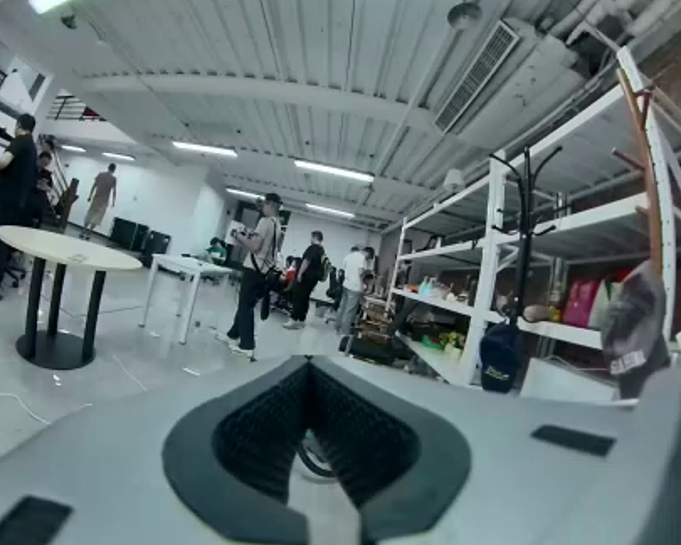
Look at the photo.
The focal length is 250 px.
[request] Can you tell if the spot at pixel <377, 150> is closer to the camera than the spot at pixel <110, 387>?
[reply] no
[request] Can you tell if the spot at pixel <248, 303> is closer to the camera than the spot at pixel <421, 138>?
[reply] yes
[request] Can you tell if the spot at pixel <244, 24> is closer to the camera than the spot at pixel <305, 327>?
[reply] yes
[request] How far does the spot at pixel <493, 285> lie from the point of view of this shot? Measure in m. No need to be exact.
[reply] Along the camera's viewing axis, the spot at pixel <493, 285> is 1.4 m out.
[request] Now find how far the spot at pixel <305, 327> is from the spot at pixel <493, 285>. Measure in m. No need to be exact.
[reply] Measured point to point, the spot at pixel <493, 285> and the spot at pixel <305, 327> are 3.6 m apart.
